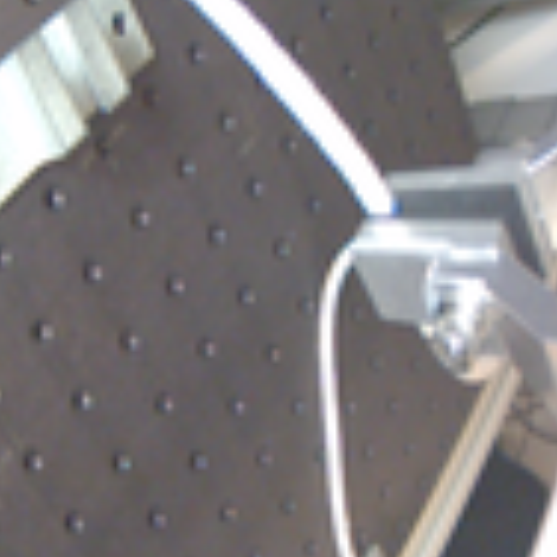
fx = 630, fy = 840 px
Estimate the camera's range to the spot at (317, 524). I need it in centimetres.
32.3
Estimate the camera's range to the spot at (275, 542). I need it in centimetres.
30.4
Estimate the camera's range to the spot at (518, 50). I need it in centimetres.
92.4
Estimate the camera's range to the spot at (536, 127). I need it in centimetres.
72.6
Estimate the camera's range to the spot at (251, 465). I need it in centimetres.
29.3
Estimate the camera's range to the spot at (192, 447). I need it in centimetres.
27.2
